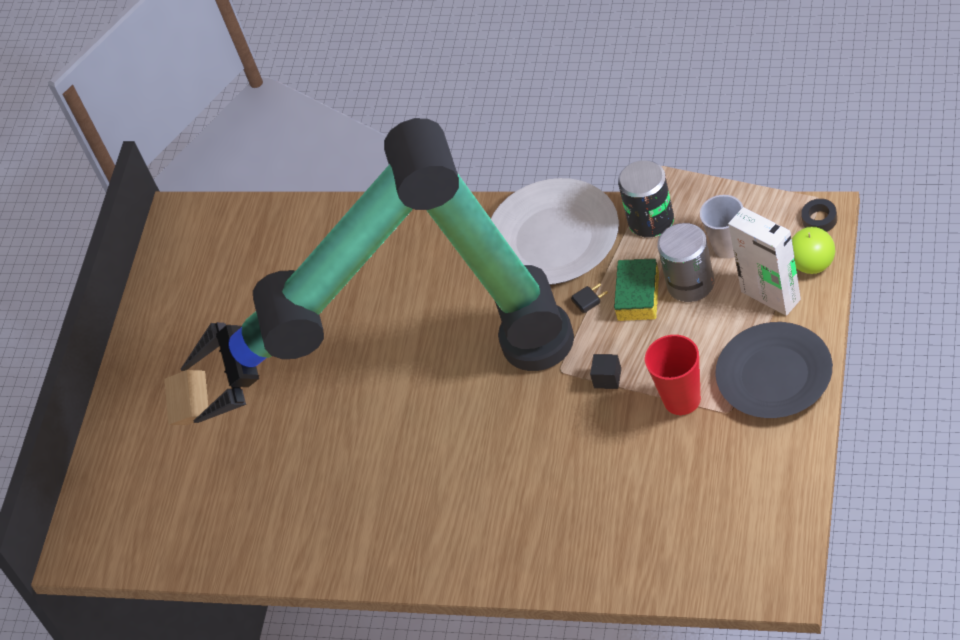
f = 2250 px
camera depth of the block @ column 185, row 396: 10.9 feet
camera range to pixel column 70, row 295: 16.3 feet
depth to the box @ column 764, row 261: 10.9 feet
